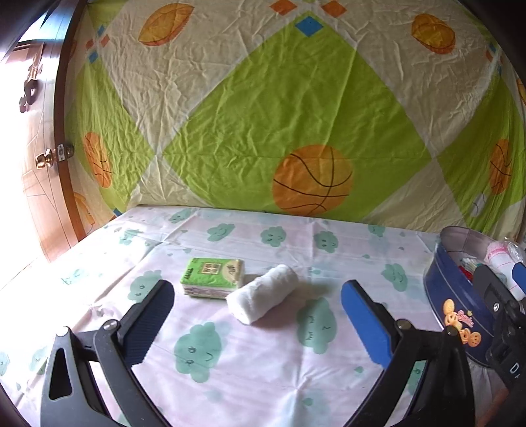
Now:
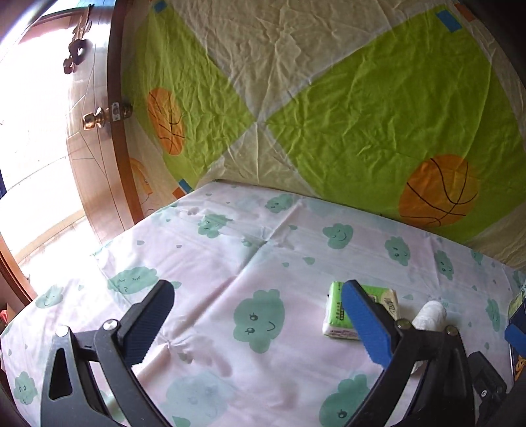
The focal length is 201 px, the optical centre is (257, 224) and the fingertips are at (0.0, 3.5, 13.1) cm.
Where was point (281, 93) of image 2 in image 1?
[170, 130]
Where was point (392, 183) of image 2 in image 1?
[260, 182]
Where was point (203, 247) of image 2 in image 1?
[119, 251]
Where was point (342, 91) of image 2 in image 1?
[209, 119]
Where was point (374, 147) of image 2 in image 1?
[239, 157]
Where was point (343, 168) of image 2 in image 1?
[219, 180]
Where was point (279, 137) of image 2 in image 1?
[172, 164]
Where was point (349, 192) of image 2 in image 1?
[230, 198]
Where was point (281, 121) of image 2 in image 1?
[171, 152]
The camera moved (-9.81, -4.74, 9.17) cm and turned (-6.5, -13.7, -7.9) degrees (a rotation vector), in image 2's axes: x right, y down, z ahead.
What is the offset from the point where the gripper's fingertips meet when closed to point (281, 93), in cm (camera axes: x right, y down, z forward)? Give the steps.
In image 1: (170, 130)
Lens distortion: too large to triangulate
Estimated depth ≈ 25.4 cm
Right of the camera ≈ 3.7 cm
Down from the camera ≈ -19.7 cm
From the fingertips = (right, down, depth) - fingertips = (3.7, -19.7, 25.4) - (0.0, 3.5, 13.1) = (3.7, -23.2, 12.3) cm
Between the fingers? no
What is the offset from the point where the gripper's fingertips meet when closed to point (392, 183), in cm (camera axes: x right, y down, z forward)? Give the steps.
In image 1: (260, 182)
Lens distortion: too large to triangulate
Estimated depth ≈ 24.8 cm
Right of the camera ≈ 20.3 cm
Down from the camera ≈ -6.3 cm
From the fingertips = (right, down, depth) - fingertips = (20.3, -6.3, 24.8) - (0.0, 3.5, 13.1) = (20.3, -9.8, 11.7) cm
Between the fingers? no
